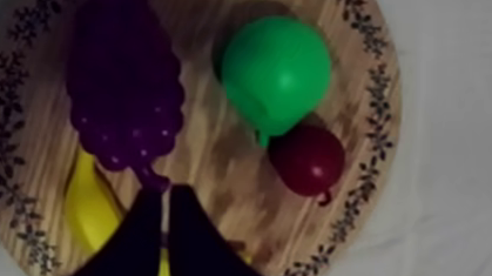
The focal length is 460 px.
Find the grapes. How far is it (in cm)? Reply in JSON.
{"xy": [125, 73], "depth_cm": 22.9}
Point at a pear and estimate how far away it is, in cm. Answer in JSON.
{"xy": [274, 71], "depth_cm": 24.3}
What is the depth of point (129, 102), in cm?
22.9
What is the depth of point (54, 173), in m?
0.270
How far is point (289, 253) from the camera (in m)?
0.330
